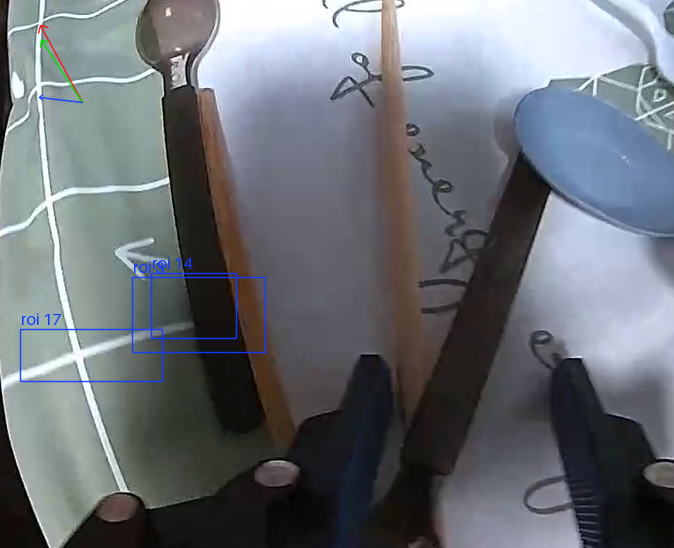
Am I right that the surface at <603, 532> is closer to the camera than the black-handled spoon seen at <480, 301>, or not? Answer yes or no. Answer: yes
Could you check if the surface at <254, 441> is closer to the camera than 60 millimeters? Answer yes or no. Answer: no
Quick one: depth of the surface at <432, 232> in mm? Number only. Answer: 147
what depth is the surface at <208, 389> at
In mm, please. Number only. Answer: 138
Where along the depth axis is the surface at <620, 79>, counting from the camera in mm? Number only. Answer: 153
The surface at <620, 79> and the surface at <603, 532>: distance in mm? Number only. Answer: 146
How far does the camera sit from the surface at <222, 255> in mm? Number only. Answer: 149
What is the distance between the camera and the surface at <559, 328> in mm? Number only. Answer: 129
